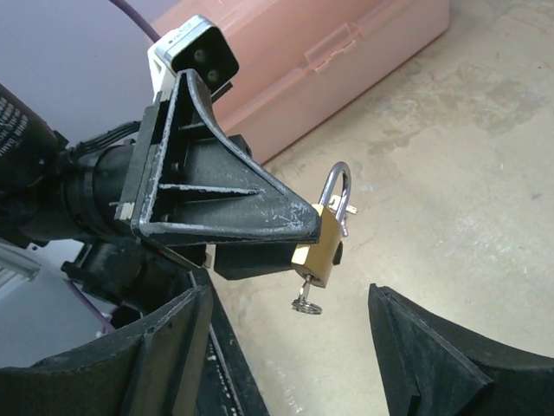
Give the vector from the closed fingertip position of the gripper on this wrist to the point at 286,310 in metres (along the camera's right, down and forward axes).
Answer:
(0.007, 0.097, 0.308)

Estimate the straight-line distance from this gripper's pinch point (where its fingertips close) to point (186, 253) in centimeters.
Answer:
8.3

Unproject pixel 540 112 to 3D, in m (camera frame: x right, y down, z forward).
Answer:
(0.318, -0.115, 0.435)

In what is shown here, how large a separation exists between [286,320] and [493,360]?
401mm

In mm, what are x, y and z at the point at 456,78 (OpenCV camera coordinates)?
(257, -185, 524)

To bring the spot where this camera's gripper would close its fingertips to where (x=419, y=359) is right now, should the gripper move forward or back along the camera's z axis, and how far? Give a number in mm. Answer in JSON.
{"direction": "back", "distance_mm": 61}

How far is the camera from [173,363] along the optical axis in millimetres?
98

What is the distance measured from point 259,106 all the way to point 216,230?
1.225 feet

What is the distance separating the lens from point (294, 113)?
55.4 centimetres

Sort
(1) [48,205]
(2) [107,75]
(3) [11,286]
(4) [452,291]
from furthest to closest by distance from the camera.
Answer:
(3) [11,286], (2) [107,75], (4) [452,291], (1) [48,205]

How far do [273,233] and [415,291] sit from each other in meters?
0.28

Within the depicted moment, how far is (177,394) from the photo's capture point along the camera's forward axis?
0.328ft

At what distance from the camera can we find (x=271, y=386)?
0.41m

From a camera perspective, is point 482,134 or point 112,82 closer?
point 482,134

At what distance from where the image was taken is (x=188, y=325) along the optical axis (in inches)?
4.36

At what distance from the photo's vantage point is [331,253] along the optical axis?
0.616ft

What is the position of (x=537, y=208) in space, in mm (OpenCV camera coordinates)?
(274, 0, 379)

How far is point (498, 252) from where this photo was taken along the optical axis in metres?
0.38

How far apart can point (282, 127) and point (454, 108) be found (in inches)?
9.55

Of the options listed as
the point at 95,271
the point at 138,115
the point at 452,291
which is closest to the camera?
the point at 452,291

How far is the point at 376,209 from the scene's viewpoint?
0.47m

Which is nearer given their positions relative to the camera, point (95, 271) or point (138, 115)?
point (95, 271)

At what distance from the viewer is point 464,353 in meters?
0.07

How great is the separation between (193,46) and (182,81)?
0.04 m

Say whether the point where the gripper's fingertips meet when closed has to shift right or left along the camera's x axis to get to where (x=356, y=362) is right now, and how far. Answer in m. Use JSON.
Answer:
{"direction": "right", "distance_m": 0.077}

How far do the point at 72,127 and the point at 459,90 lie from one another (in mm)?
621

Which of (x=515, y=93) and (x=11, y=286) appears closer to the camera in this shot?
(x=515, y=93)
